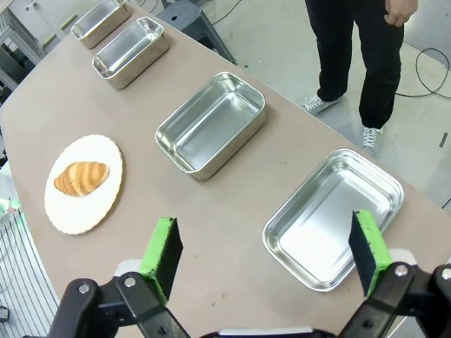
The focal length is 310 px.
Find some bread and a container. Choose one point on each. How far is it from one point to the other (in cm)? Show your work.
Bread: pixel (81, 177), depth ~ 56.6 cm
Container: pixel (202, 134), depth ~ 57.8 cm
Difference in the image plane ~ 26.6 cm
Depth difference = 57.8 - 56.6 = 1.2 cm
Straight-line distance = sqrt(difference in the image plane**2 + depth difference**2) = sqrt(26.6**2 + 1.2**2) = 26.6 cm
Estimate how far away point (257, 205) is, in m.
0.486
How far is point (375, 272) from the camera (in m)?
0.095
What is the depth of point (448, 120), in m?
1.350
